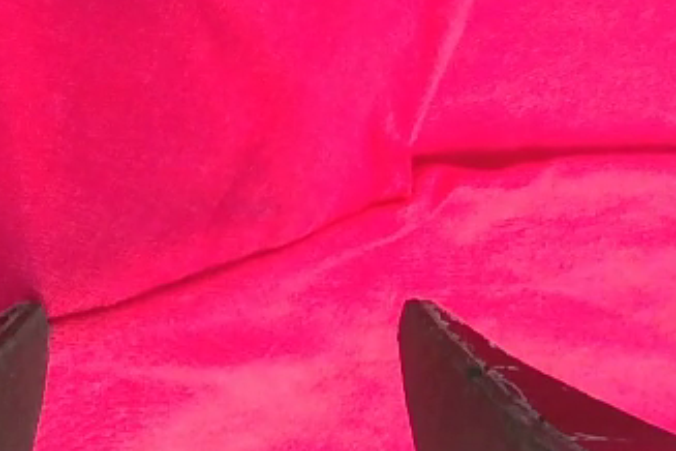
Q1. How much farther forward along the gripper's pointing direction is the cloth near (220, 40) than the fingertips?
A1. About 4.2 cm.

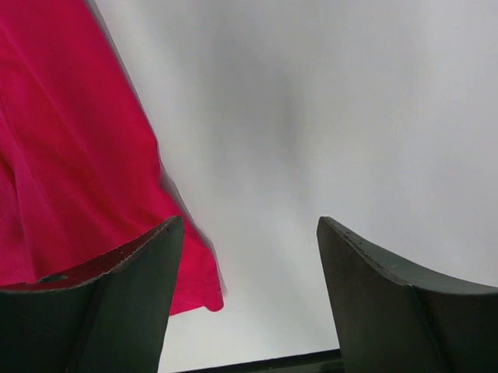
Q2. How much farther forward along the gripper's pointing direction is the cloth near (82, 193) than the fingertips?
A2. About 5.5 cm.

